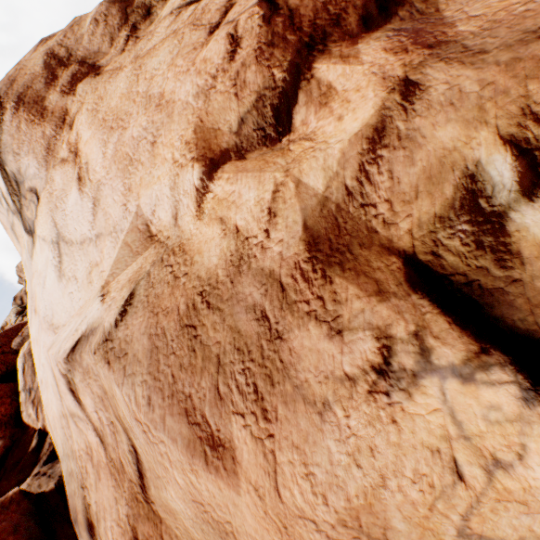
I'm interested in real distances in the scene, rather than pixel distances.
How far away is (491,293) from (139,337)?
305 centimetres

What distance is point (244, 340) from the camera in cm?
258

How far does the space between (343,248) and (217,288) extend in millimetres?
1229

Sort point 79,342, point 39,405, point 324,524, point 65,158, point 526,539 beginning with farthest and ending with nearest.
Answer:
point 39,405, point 65,158, point 79,342, point 324,524, point 526,539

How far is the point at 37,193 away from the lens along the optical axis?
6278 mm

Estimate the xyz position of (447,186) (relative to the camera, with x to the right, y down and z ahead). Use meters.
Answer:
(1.35, -0.63, 2.28)

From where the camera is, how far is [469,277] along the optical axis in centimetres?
213

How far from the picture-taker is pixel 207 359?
2690mm

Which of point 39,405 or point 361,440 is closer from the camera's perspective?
point 361,440

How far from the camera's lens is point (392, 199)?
2.43 metres

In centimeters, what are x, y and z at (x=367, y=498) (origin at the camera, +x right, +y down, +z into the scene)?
(63, 148, 191)

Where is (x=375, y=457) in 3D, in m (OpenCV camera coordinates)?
(0.69, 1.23, 1.94)

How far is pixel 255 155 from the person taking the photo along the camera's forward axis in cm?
326

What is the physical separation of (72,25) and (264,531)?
36.4 ft

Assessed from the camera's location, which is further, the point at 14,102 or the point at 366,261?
the point at 14,102

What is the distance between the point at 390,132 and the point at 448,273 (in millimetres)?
1186

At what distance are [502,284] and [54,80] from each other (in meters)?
9.46

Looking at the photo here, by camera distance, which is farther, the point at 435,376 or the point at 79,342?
the point at 79,342

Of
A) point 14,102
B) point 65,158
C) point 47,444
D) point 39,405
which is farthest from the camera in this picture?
point 39,405

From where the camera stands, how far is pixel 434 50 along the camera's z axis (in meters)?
2.52

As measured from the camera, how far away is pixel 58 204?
5507 mm

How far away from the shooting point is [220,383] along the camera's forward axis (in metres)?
2.59

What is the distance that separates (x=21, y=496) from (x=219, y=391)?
5.88 meters
